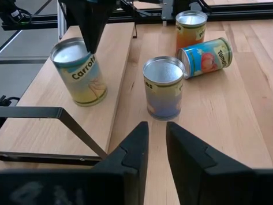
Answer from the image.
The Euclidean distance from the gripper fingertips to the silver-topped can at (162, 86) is 0.185 metres.
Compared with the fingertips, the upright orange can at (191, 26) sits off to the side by 0.092 metres right.
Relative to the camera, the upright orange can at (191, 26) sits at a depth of 0.388 metres.
